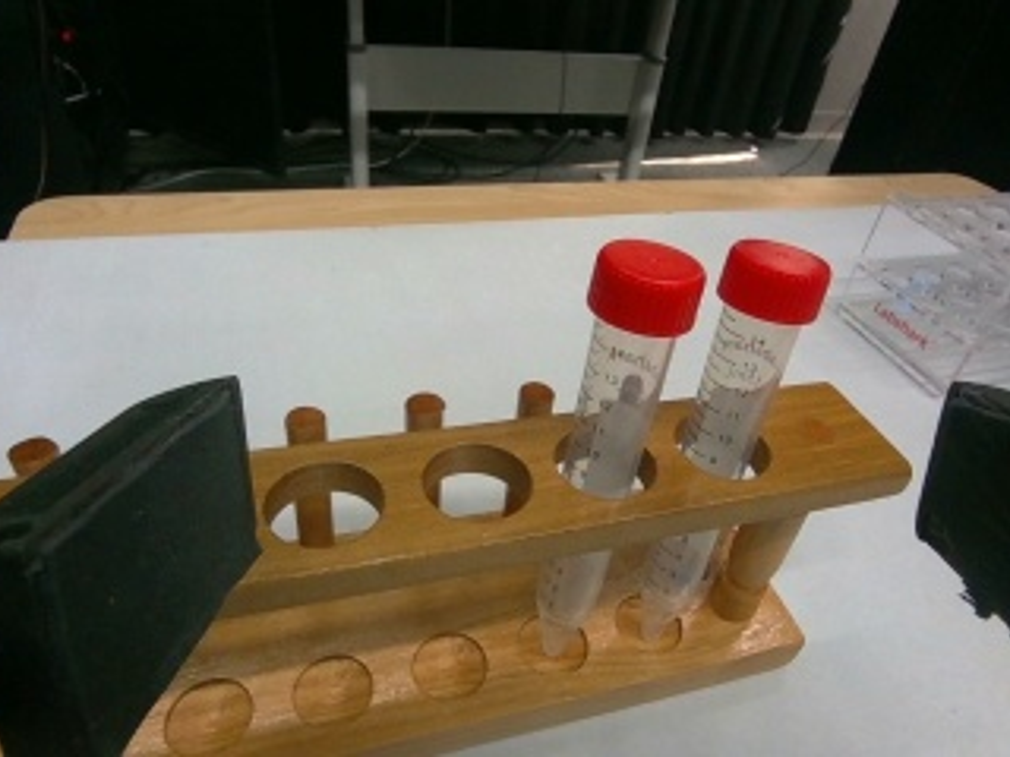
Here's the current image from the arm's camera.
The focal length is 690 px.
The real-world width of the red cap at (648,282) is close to 2 cm.
